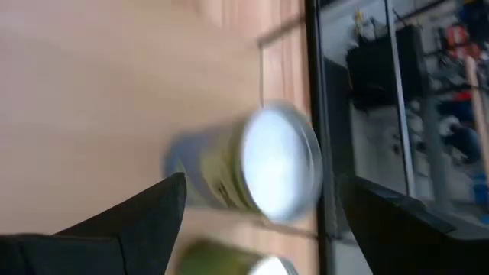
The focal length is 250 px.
The separation between the fingertips and the can @ x=209, y=258 measures 0.132 m.
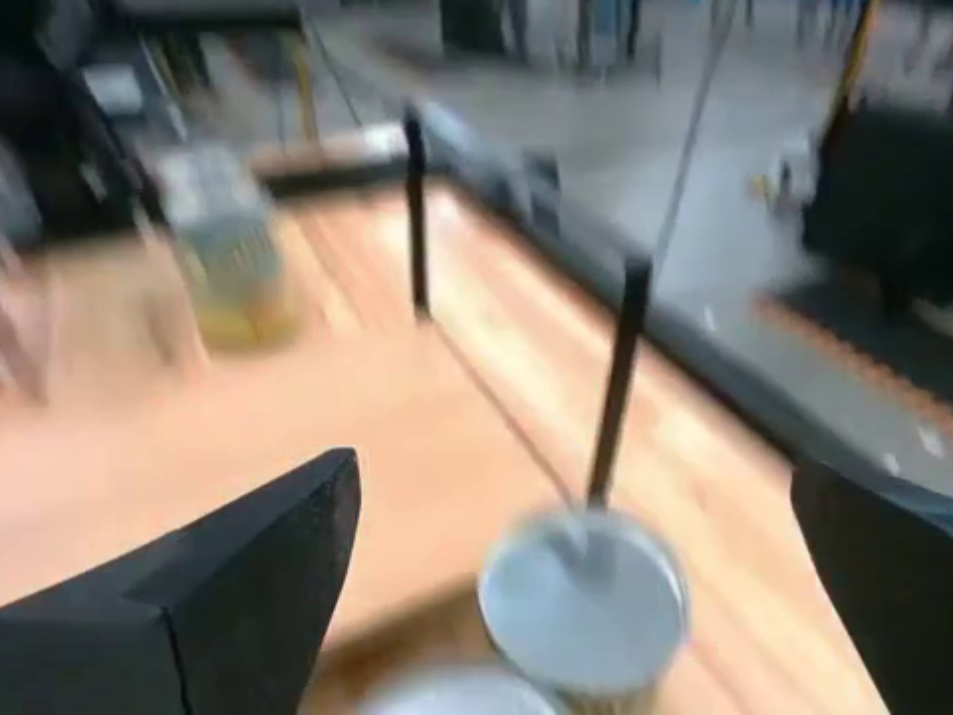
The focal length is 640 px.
The separation between the fingertips and the can @ x=580, y=584 measures 0.113 m.
